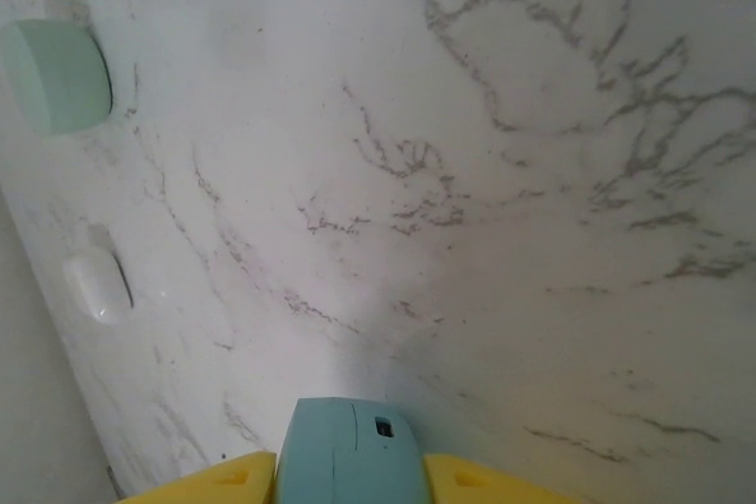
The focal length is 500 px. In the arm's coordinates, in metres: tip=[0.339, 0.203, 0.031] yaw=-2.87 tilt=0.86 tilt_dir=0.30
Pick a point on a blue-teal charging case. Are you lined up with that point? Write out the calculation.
Blue-teal charging case: at (352, 499)
Spot straight below the gripper: (433, 421)
Offset right in the image ≈ 0.012 m, after correcting for the viewing angle (in raw pixels, the point is left of the landing spot)
Offset up in the image ≈ 0.012 m, after correcting for the viewing angle (in raw pixels, the point is below the landing spot)
Image right, in the arm's axes = (cos(yaw), sin(yaw)) = (cos(-2.87), sin(-2.87)) = (-0.963, -0.268)
Image up, in the arm's axes = (-sin(yaw), cos(yaw)) = (0.268, -0.963)
Move = offset right · image right + offset up · image up = 0.012 · (-0.963, -0.268) + 0.012 · (0.268, -0.963) = (-0.008, -0.015) m
Goal = tip + move = (0.339, 0.203) + (-0.008, -0.015) = (0.331, 0.188) m
Length of the move = √((-0.008)² + (-0.015)²) = 0.017 m
Lined up (within 0.02 m)? 0.017 < 0.02, so yes
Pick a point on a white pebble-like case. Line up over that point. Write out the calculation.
White pebble-like case: at (97, 286)
Spot straight below the gripper: (433, 421)
Offset right in the image ≈ -0.215 m
Offset up in the image ≈ -0.047 m, after correcting for the viewing angle (in raw pixels, the point is above the landing spot)
Image right, in the arm's axes = (cos(yaw), sin(yaw)) = (cos(-2.87), sin(-2.87)) = (-0.963, -0.268)
Image up, in the arm's axes = (-sin(yaw), cos(yaw)) = (0.268, -0.963)
Move = offset right · image right + offset up · image up = -0.215 · (-0.963, -0.268) + (-0.047) · (0.268, -0.963) = (0.194, 0.103) m
Goal = tip + move = (0.339, 0.203) + (0.194, 0.103) = (0.533, 0.306) m
Length of the move = √(0.194² + 0.103²) = 0.220 m
Lined up to begin with (within 0.02 m)? 0.220 ≥ 0.02, so no
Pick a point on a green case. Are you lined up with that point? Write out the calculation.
Green case: at (58, 74)
Spot straight below the gripper: (433, 421)
Offset right in the image ≈ -0.159 m
Offset up in the image ≈ 0.061 m
Image right, in the arm's axes = (cos(yaw), sin(yaw)) = (cos(-2.87), sin(-2.87)) = (-0.963, -0.268)
Image up, in the arm's axes = (-sin(yaw), cos(yaw)) = (0.268, -0.963)
Move = offset right · image right + offset up · image up = -0.159 · (-0.963, -0.268) + 0.061 · (0.268, -0.963) = (0.169, -0.016) m
Goal = tip + move = (0.339, 0.203) + (0.169, -0.016) = (0.508, 0.187) m
Length of the move = √(0.169² + (-0.016)²) = 0.170 m
Lined up (within 0.02 m)? 0.170 ≥ 0.02, so no
